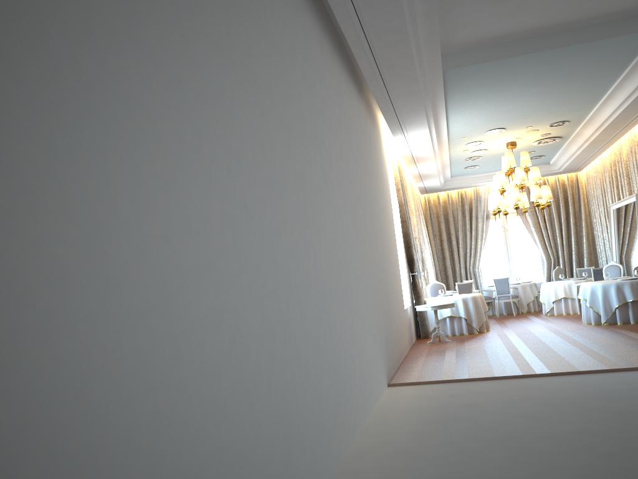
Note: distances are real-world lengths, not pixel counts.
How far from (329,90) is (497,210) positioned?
26.1 feet

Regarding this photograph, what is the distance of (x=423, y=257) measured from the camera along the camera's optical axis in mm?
14901

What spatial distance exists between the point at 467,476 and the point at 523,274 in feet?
71.1

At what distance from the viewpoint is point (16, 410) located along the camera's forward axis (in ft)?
4.45

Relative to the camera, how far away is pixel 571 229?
17.2 metres

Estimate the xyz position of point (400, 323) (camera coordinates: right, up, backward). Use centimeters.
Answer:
(144, -147, -971)

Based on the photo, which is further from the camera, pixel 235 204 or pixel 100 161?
pixel 235 204

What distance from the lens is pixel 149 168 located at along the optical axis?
2.12 meters

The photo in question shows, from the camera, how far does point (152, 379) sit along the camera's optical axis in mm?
1953

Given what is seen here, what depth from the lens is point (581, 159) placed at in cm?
1523

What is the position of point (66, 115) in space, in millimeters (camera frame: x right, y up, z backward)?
(-769, 378, -1681)

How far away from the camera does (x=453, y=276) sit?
18.2m

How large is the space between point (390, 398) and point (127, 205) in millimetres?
5233

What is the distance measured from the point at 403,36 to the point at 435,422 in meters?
4.16

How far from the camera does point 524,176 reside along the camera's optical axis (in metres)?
12.5

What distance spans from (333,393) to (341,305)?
0.96m

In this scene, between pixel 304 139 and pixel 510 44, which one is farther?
pixel 510 44

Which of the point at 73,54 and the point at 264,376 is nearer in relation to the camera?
the point at 73,54

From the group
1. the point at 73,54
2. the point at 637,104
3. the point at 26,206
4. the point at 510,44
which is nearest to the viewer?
the point at 26,206

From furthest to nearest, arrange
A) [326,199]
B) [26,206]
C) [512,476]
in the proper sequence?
[326,199] → [512,476] → [26,206]

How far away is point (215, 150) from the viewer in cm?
275

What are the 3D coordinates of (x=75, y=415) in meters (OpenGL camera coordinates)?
(-0.69, -0.49, -1.55)

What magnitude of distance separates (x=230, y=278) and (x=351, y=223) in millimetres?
3603
